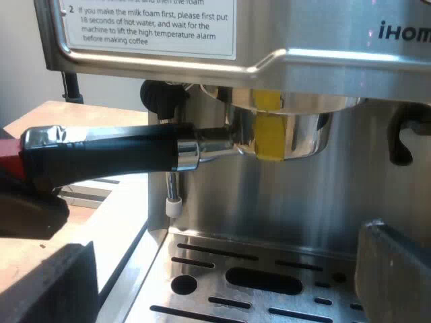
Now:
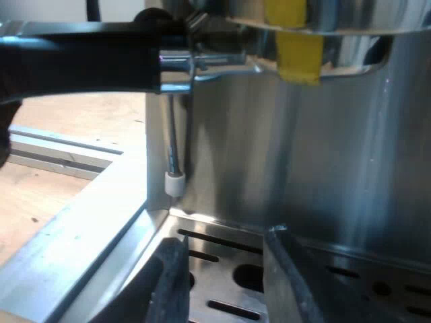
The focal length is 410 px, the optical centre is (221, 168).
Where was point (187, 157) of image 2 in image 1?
[182, 185]
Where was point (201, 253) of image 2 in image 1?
[199, 261]
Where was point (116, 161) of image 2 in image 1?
[115, 190]
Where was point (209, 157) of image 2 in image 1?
[200, 184]
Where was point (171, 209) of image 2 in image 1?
[169, 228]
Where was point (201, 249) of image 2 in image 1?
[199, 259]
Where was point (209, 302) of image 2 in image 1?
[209, 298]
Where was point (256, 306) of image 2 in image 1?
[247, 298]
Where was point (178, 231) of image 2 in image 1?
[178, 245]
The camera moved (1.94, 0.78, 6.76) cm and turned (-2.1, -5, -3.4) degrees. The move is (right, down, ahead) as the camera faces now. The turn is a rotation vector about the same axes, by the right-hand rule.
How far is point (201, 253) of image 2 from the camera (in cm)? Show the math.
Match in image 1: (199, 261)
Lens distortion: small
With the camera's turn undone = (199, 261) rotated by (2.1, 5, 3.4) degrees = (230, 245)
Parallax in x = 230 − 201 = 29 px
Pixels from centre = 230 − 221 = 9 px
Depth = (focal length × move right − pixels from centre × move ahead) ÷ parallax = (410 × 1.94 − 9 × 6.76) ÷ 29 = (795.4 − 60.84) ÷ 29 = 734.56 ÷ 29 = 25.3 cm
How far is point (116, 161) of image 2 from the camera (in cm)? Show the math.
Match in image 1: (115, 190)
Lens distortion: small
With the camera's turn undone = (115, 190) rotated by (2.1, 5, 3.4) degrees = (152, 170)
Parallax in x = 152 − 116 = 36 px
Pixels from centre = 152 − 221 = -69 px
Depth = (focal length × move right − pixels from centre × move ahead) ÷ parallax = (410 × 1.94 − (-69) × 6.76) ÷ 36 = (795.4 − (-466.44)) ÷ 36 = 1261.84 ÷ 36 = 35.1 cm
